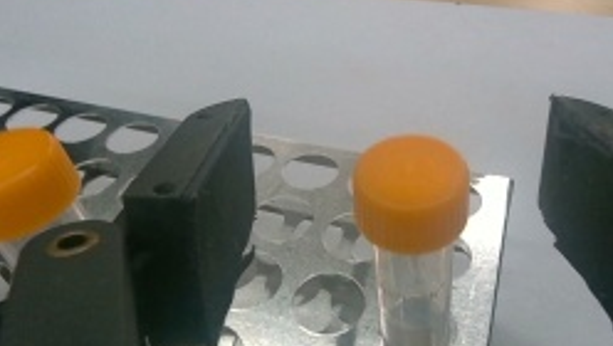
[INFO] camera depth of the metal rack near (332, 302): 14cm
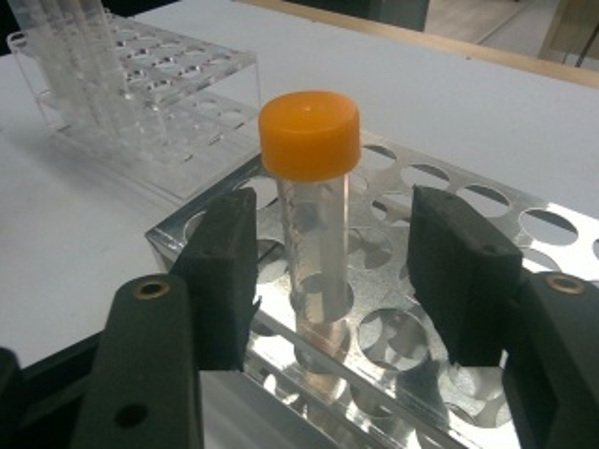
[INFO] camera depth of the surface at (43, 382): 7cm
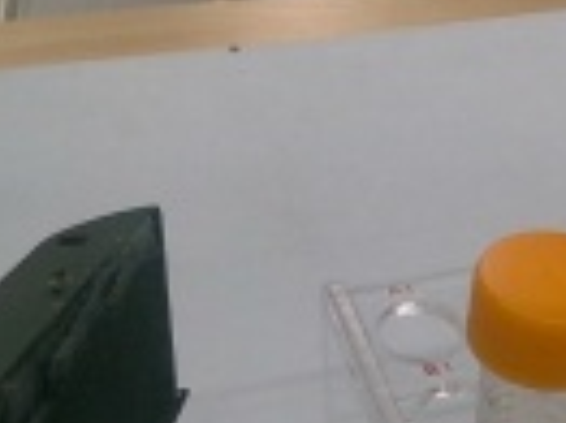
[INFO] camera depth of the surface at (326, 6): 52cm
